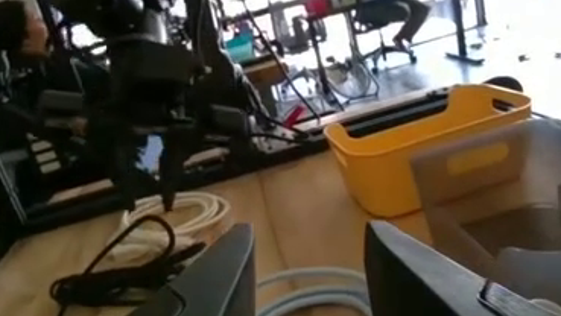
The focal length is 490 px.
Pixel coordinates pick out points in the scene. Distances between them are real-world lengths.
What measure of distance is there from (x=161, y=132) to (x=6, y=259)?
1.319 feet

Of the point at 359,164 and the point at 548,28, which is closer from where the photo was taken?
the point at 359,164

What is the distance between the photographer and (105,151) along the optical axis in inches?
16.49

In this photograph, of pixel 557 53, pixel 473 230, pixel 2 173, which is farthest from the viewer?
pixel 557 53

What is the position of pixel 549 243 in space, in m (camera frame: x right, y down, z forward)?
(0.218, 0.070, 0.399)

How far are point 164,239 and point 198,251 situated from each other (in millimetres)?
58

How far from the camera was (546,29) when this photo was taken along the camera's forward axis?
396.0 centimetres

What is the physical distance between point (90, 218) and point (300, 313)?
462mm

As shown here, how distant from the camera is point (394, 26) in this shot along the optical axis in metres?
4.010

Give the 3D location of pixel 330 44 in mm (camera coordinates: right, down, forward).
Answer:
(404, -912, 4018)

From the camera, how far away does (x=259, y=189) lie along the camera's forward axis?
0.683 metres

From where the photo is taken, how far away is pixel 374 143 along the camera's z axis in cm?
62.0

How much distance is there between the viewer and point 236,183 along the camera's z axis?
28.84 inches

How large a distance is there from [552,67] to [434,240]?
12.469ft

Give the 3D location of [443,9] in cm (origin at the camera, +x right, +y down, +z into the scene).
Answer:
(133.6, -121.6, 409.2)

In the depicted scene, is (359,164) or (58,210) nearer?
(359,164)

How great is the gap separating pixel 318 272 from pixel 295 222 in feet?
0.481

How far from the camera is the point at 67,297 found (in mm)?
510

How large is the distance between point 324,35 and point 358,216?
362.3 centimetres

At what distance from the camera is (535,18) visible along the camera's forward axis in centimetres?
398.6

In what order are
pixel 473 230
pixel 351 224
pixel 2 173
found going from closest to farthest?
pixel 473 230 → pixel 351 224 → pixel 2 173

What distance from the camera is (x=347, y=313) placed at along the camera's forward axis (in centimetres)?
38.4

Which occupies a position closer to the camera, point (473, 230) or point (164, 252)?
point (473, 230)
